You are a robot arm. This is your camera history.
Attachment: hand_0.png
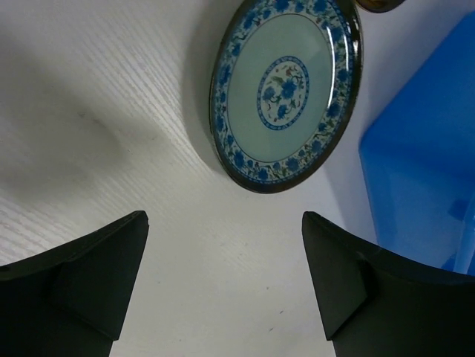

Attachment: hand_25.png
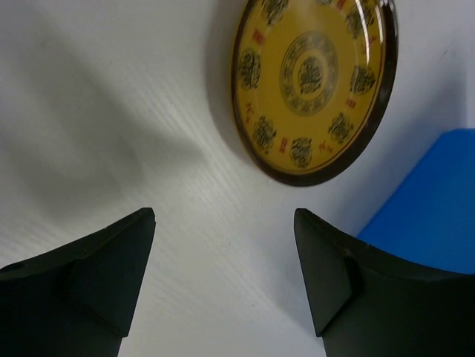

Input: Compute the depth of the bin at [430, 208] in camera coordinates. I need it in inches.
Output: Its depth is about 11.0 in.
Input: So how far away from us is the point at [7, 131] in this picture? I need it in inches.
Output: I'd say 4.9 in.
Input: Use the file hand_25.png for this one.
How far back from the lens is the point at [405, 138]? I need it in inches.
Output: 11.8 in, roughly.
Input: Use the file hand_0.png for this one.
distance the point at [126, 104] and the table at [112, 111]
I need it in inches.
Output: I get 0.3 in.
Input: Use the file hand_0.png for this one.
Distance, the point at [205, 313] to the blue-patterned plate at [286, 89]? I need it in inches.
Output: Estimated: 8.2 in.
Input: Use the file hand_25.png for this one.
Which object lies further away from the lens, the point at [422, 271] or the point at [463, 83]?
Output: The point at [463, 83] is more distant.
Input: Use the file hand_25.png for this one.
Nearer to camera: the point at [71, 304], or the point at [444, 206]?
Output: It looks like the point at [71, 304] is nearer.
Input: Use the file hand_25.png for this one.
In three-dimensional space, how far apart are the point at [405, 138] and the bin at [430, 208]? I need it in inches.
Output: 2.9 in or so.
